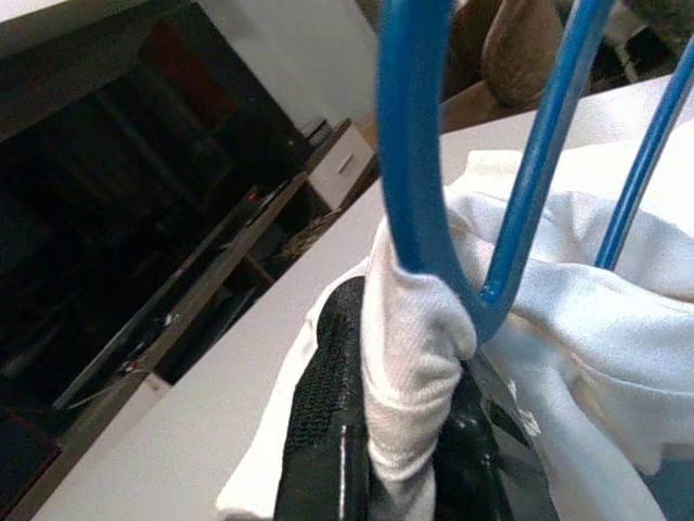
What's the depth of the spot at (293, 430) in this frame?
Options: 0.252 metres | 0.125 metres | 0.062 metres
0.062 metres

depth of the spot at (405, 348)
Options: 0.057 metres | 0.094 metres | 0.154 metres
0.057 metres

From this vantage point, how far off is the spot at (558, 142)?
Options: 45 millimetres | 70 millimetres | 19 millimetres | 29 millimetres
70 millimetres

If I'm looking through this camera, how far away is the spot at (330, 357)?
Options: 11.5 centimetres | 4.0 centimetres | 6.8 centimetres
6.8 centimetres

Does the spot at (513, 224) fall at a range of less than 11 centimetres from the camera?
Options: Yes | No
Yes

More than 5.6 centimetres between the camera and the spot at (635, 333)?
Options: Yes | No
Yes

